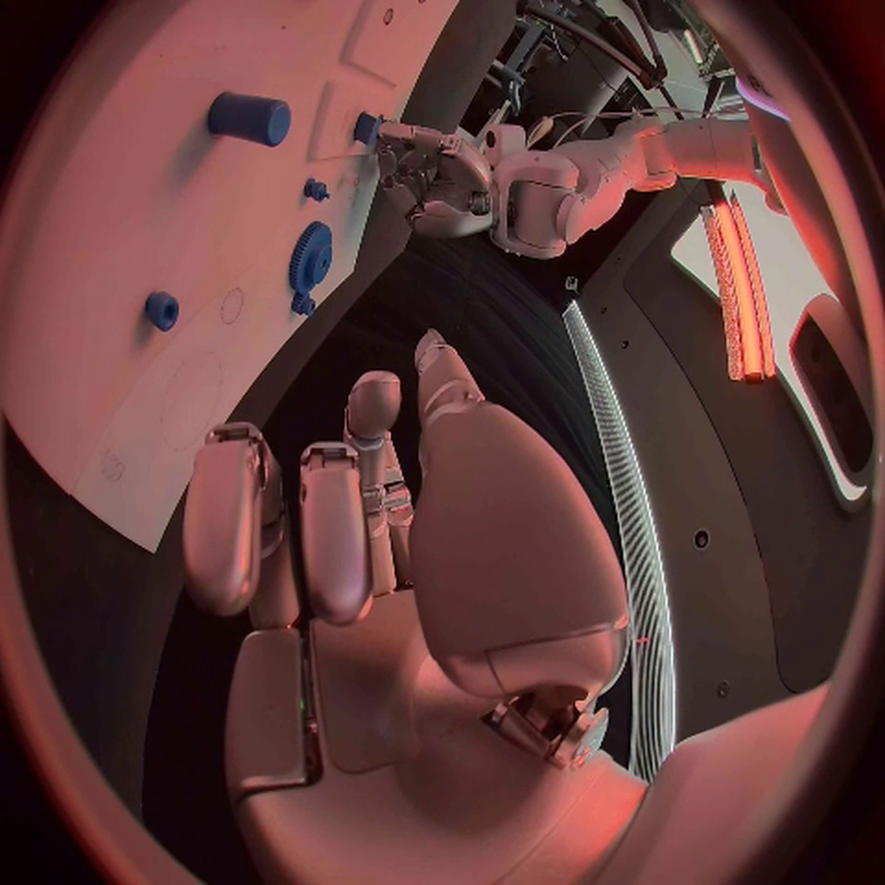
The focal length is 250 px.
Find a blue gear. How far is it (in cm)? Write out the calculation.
Location: (312, 259)
Edges: (293, 309), (324, 226)
Apparent size = sqrt((324 - 293)**2 + (309 - 226)**2) = 89 px
Physical size ~ 7.5 cm
Distance from the camera = focal length * physical size / apparent size = 250 * 7.5 / 89 = 21.1 cm
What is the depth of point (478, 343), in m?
1.193
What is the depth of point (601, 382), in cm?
179.8
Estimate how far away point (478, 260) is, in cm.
182.3
